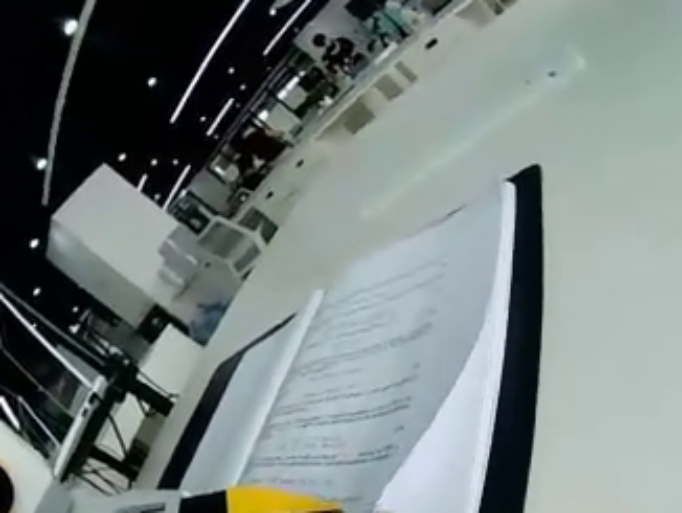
depth of the point at (78,233) 4.12 meters
Find the depth of the white page seen at (400,357). 0.22 meters
Depth estimate for the point at (651,252), please. 0.14 meters
The point at (212,187) and the point at (421,461): which of them is farther from the lens? the point at (212,187)
Give the depth of the point at (511,38) relative to the camera. 0.55 meters
Report the depth value at the point at (279,38). 5.47 meters
depth of the point at (172,241) 3.79 meters
Based on this photo, what's the distance between the point at (279,38) and the white page seen at (400,357)? 6.14 meters
